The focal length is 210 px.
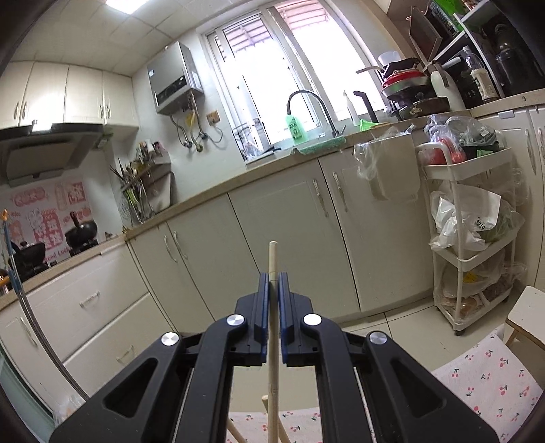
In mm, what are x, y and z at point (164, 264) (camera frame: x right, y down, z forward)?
(-591, 194, 1003)

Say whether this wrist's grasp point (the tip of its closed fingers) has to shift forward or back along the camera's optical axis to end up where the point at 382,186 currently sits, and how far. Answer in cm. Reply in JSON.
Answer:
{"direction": "forward", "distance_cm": 44.3}

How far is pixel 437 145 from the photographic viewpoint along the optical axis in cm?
40.7

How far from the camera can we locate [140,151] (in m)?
1.38

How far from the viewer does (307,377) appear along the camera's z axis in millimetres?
672

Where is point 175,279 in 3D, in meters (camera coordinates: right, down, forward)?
(-0.526, 0.274, 1.012)

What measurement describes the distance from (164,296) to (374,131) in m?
1.34

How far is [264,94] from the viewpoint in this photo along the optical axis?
129.1 centimetres

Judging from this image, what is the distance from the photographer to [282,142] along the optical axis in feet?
4.32

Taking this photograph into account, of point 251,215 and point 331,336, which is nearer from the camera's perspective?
point 331,336

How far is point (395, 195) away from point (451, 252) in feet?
0.90

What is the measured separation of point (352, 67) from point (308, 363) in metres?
1.64

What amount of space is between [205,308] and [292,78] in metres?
1.60

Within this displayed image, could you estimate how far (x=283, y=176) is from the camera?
2.449ft

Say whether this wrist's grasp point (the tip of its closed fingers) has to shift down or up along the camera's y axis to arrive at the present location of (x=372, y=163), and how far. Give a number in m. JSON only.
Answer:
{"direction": "up", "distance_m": 0.232}

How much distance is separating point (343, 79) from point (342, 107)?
22.4 centimetres

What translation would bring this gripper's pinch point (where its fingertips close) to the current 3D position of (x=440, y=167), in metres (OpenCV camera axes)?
(0.466, -0.206, 0.302)

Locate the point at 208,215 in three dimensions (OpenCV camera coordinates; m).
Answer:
(-0.277, -0.056, 0.860)

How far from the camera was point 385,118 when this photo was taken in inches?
42.14

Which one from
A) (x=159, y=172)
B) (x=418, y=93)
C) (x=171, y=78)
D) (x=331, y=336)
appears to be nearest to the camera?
(x=331, y=336)

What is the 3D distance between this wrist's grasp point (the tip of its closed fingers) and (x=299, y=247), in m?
0.69

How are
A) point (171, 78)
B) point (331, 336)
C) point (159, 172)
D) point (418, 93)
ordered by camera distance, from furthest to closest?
point (159, 172) > point (171, 78) > point (418, 93) > point (331, 336)

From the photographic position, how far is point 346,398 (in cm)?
3.9

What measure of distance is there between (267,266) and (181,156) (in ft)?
3.61

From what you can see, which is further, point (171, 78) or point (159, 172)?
point (159, 172)

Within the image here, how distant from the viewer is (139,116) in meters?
1.38

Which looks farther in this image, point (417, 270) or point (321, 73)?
point (321, 73)
